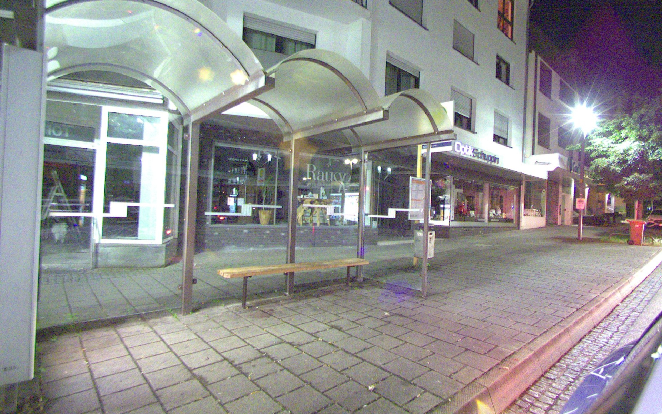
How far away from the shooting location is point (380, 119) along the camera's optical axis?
3.99 meters

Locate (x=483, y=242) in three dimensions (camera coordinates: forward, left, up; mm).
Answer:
(12085, -5529, -1338)

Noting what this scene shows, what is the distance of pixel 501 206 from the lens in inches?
739

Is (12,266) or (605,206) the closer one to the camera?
(12,266)

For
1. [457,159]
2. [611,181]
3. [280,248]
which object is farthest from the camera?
[611,181]

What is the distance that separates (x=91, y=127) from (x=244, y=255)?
4488mm

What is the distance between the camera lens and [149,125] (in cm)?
697

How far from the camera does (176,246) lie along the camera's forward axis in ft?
25.7

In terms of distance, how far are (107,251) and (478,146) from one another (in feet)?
38.7

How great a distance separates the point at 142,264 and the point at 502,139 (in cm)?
1758

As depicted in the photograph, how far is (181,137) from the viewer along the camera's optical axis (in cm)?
809

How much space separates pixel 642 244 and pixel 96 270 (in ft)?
54.5

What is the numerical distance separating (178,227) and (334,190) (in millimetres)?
8123

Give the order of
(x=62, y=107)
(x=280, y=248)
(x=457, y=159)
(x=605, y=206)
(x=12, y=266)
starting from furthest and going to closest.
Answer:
(x=605, y=206)
(x=457, y=159)
(x=280, y=248)
(x=62, y=107)
(x=12, y=266)

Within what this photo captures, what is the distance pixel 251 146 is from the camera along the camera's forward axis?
9528mm

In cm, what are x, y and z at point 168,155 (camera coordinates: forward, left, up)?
(801, 371, 107)

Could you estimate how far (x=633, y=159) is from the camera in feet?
44.4

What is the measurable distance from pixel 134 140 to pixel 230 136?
2653 mm

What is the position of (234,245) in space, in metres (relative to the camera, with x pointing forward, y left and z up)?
(9.04, 2.44, -1.07)

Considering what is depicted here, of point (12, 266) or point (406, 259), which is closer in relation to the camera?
point (12, 266)

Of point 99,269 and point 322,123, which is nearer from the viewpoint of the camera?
point 322,123

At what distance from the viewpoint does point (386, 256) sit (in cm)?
860

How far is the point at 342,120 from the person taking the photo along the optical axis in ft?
14.0
